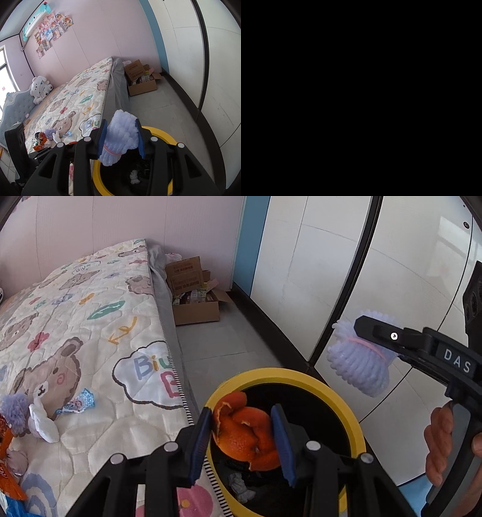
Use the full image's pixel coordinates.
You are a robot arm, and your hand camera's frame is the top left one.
20 centimeters — is the point at (112, 144) closer than that to the camera? Write 1 for yes and 0 for no.
1

I'd like to know the distance between the point at (141, 172) and the point at (105, 111). Round it.
36 centimeters

Can you measure the point at (69, 152) to the point at (80, 90)? Round it.
84 centimeters

Looking at this photo, what's the depth of the point at (69, 152)? Round it.
6 centimeters

Estimate depth: the point at (80, 90). Round it.
82 centimeters

I want to know how far the point at (141, 172) is from the camera. Round it.
34 centimeters

